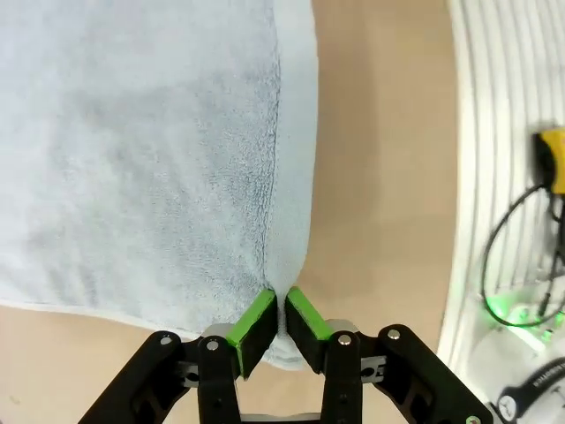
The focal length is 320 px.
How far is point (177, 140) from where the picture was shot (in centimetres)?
18.1

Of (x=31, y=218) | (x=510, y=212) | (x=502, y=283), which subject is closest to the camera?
(x=31, y=218)

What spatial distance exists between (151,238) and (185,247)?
0.082 ft

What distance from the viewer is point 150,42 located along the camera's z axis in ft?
0.544

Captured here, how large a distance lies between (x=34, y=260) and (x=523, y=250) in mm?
560

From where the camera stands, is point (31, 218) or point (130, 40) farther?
point (31, 218)

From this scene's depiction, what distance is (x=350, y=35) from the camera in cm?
17.2

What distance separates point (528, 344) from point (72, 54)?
1.885 ft

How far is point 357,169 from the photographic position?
19.5 centimetres

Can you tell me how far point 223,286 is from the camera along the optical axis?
0.643 feet

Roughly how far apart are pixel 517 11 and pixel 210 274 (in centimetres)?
48.3

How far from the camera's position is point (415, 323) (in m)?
0.227

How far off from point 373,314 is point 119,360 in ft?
0.710

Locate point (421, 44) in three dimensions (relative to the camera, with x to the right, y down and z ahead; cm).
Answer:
(9.0, -11.2, 17.3)

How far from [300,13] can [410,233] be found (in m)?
0.158

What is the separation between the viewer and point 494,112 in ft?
1.030

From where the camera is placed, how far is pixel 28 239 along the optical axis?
0.638 ft

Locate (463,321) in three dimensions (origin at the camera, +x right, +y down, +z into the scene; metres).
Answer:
(0.258, 0.146, 0.387)

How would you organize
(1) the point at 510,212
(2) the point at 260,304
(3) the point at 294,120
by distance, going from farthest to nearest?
1. (1) the point at 510,212
2. (3) the point at 294,120
3. (2) the point at 260,304

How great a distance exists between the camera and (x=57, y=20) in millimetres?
154

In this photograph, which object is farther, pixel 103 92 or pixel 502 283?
pixel 502 283

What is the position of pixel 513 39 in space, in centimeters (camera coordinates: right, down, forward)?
(29.9, -23.0, 28.7)

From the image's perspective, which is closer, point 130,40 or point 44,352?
point 130,40
